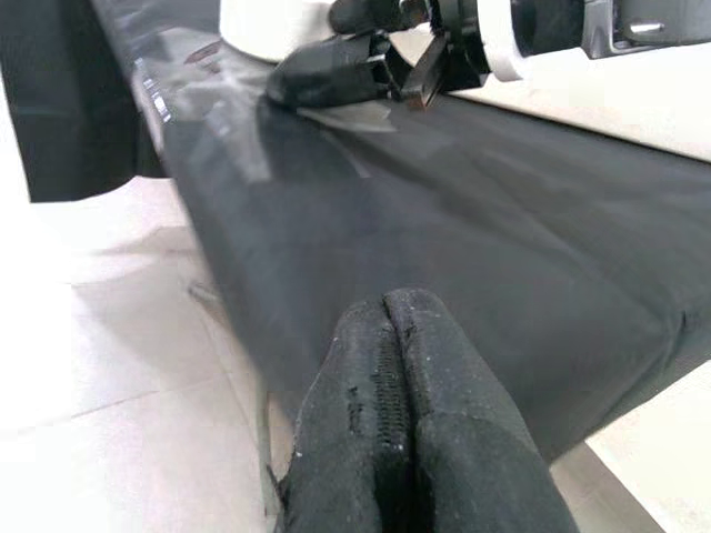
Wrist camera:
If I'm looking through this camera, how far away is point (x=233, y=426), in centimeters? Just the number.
82.0
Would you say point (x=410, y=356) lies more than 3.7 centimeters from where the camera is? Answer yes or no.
yes
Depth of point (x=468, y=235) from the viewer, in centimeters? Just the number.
22.2
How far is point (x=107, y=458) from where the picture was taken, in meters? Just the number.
0.728
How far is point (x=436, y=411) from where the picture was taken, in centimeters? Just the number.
6.0
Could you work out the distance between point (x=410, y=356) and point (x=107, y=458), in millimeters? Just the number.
834
